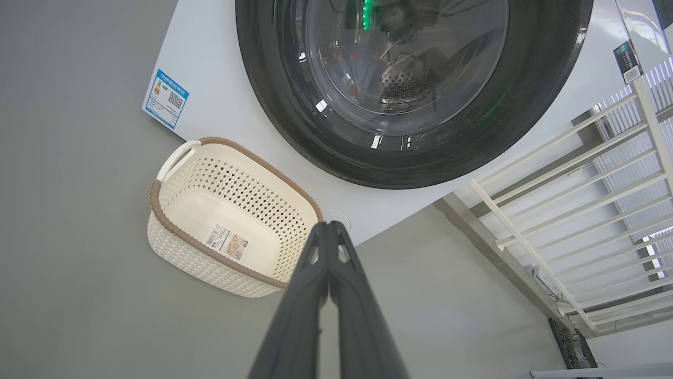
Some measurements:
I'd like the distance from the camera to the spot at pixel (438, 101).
40.9 cm.
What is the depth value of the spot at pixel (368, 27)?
37.9 cm.
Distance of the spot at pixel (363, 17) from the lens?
37.2 cm.
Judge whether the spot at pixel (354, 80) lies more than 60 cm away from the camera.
No.
